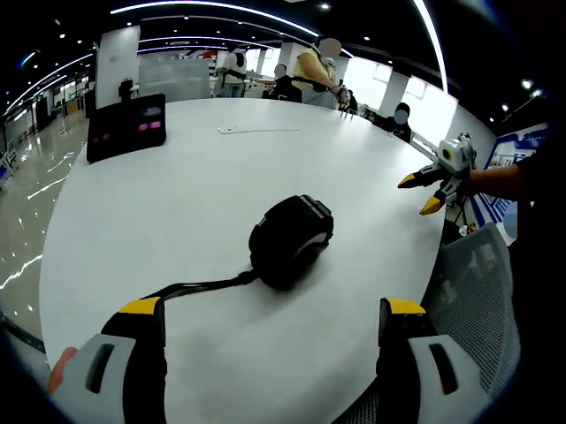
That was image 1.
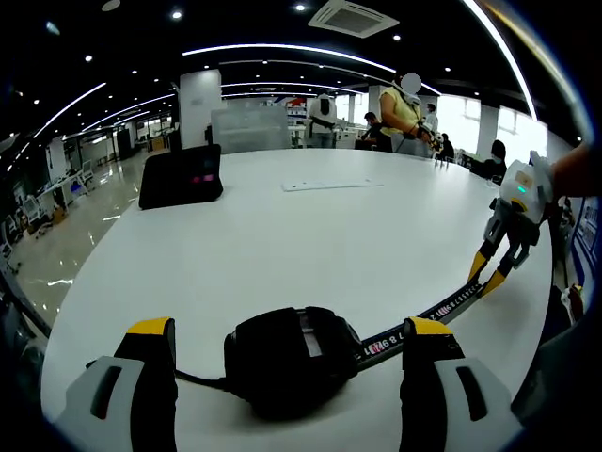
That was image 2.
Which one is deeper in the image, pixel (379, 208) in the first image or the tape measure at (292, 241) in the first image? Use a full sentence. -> Measured from the camera, the farther of the tape measure at (292, 241) in the first image and pixel (379, 208) in the first image is pixel (379, 208) in the first image.
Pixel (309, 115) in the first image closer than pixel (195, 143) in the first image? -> No.
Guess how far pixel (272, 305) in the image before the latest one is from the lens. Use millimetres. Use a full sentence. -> The camera depth at pixel (272, 305) in the image before the latest one is 178 mm.
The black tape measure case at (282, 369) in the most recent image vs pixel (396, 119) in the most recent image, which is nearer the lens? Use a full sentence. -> Of the two, the black tape measure case at (282, 369) in the most recent image and pixel (396, 119) in the most recent image, the one nearest the camera is the black tape measure case at (282, 369) in the most recent image.
